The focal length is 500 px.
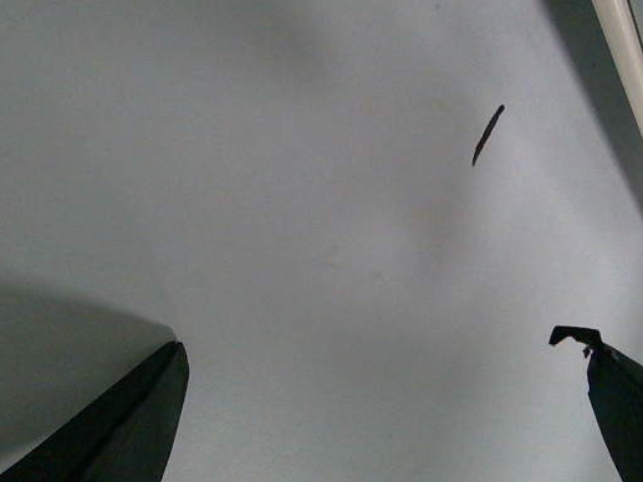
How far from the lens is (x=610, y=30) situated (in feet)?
0.44

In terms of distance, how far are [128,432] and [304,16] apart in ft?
0.29

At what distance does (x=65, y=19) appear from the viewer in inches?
3.14

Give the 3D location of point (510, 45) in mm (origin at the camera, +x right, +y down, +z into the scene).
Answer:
(61, -63, 157)

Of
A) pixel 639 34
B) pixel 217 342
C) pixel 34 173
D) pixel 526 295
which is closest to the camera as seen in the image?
pixel 34 173

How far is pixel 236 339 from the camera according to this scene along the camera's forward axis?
112mm

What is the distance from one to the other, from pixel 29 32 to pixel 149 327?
55mm

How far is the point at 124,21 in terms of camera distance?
0.278 ft

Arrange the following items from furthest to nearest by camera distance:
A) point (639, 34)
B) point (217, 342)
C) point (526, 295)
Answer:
point (526, 295)
point (639, 34)
point (217, 342)

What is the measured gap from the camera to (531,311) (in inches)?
8.20

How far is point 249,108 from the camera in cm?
10.3

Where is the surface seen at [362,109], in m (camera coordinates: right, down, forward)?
(0.010, -0.032, 0.123)

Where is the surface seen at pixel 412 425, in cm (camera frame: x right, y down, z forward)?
(3.1, 6.3, 16.7)

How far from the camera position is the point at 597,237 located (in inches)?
9.50

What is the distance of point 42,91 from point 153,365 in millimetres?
49

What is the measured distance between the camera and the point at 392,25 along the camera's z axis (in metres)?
0.12

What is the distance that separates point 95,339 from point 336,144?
0.07 meters

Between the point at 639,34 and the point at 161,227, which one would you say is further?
the point at 639,34

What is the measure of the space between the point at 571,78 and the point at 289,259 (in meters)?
0.14

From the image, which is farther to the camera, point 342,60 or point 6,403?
point 342,60

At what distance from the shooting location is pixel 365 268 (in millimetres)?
135

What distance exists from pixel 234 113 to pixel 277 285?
4.0cm

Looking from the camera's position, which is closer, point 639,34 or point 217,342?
point 217,342
